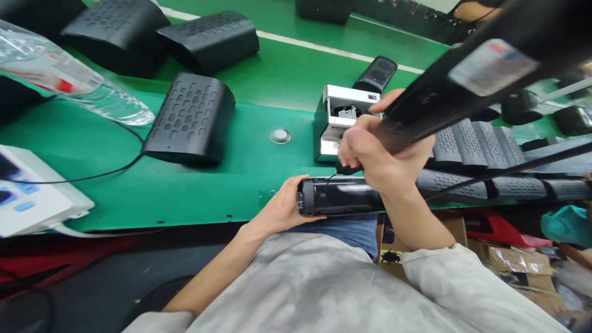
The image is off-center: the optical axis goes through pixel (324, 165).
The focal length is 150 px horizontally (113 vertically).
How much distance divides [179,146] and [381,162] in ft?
1.031

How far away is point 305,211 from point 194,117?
29.5 centimetres

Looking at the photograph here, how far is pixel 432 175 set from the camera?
0.350 meters

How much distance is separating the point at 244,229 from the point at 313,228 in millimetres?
258

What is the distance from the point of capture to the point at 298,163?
0.369 m

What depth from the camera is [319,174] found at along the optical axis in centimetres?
36.9

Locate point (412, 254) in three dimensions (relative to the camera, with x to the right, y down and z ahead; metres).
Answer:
(0.161, 0.217, 0.267)

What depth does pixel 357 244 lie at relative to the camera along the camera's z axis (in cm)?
46.8

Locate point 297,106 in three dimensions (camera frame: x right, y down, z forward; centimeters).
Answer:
(-8.6, -24.5, 45.1)

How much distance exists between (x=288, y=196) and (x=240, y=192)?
12.6cm

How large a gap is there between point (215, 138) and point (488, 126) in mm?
809

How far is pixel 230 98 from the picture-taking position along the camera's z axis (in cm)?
33.4

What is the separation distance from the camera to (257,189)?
328 millimetres

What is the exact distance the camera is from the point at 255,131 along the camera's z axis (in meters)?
0.376

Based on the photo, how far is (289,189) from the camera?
0.912ft

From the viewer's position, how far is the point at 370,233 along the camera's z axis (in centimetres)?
48.8

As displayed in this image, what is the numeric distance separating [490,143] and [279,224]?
67.7cm

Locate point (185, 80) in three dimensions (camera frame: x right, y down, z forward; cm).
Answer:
(-26.2, -21.3, 27.1)
